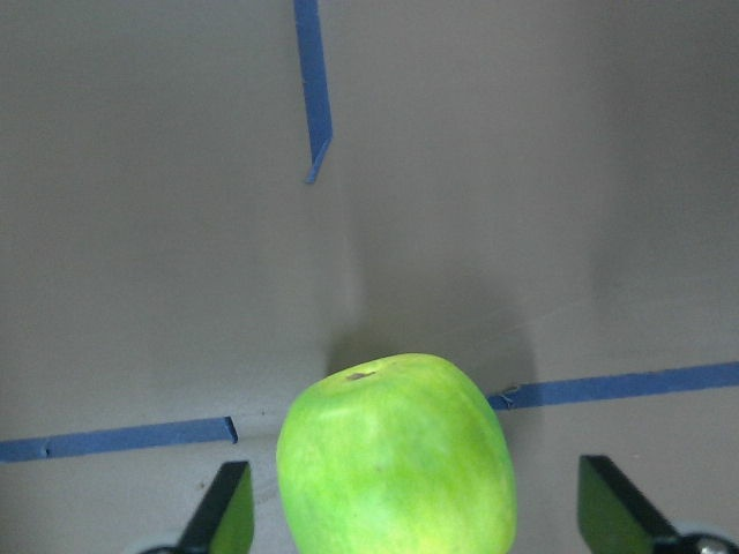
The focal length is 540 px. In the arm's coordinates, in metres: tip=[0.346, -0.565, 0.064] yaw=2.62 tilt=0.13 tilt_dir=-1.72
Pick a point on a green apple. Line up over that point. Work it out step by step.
Green apple: at (394, 458)
Spot straight below the gripper: (410, 456)
Gap right in the image ≈ -0.005 m
Gap up in the image ≈ -0.001 m
Image right, in the arm's axes = (cos(yaw), sin(yaw)) = (cos(2.62), sin(2.62)) = (-0.867, 0.498)
Image up, in the arm's axes = (-sin(yaw), cos(yaw)) = (-0.498, -0.867)
Move = gap right × image right + gap up × image up = -0.005 × (-0.867, 0.498) + (-0.001) × (-0.498, -0.867) = (0.005, -0.002) m
Goal = tip + move = (0.346, -0.565) + (0.005, -0.002) = (0.351, -0.567) m
Distance to move = √(0.005² + (-0.002)²) = 0.005 m
Lined up before the move (within 0.02 m)? 0.005 < 0.02, so yes
